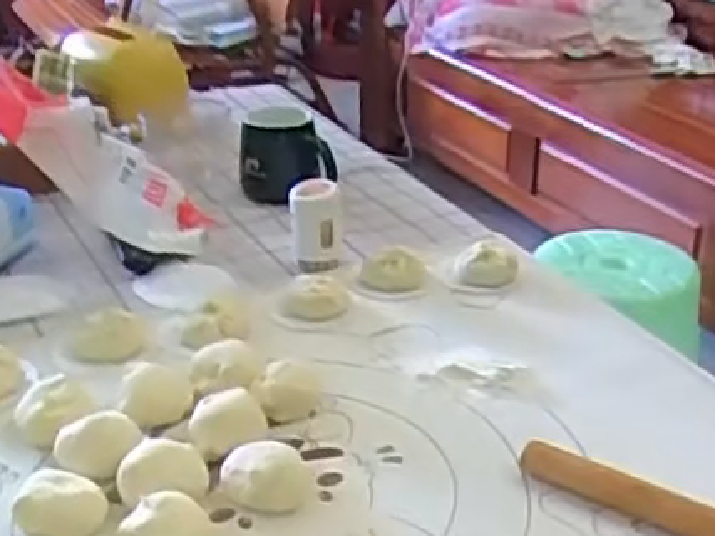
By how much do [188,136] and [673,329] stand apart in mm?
760

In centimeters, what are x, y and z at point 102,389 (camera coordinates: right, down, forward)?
(-19.6, 9.4, 80.6)

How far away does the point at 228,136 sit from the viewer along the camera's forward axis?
1346mm

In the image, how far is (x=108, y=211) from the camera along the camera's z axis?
1052 millimetres

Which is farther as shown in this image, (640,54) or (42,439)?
(640,54)

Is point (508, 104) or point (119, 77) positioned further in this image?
point (508, 104)

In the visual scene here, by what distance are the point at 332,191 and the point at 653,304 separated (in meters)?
0.653

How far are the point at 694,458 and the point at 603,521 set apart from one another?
112mm

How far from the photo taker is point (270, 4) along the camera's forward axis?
2.899 metres

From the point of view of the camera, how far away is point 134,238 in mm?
1065

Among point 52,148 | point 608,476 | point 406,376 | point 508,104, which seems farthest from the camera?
point 508,104

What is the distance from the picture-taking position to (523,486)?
720 millimetres

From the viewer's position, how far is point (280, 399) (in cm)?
78.2

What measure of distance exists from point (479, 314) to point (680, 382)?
0.639ft

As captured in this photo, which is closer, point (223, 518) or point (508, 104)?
point (223, 518)

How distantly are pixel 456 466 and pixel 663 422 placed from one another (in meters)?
0.171

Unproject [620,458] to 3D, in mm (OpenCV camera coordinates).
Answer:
(194, 140, 763)

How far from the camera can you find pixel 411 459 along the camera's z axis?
75.0cm

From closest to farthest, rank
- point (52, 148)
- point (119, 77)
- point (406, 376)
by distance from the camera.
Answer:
point (406, 376)
point (52, 148)
point (119, 77)

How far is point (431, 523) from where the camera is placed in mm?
685

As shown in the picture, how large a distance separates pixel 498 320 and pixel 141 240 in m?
0.378

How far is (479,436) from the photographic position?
2.554 feet

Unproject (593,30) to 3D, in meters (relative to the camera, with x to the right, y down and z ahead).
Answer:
(0.518, -0.518, 2.311)
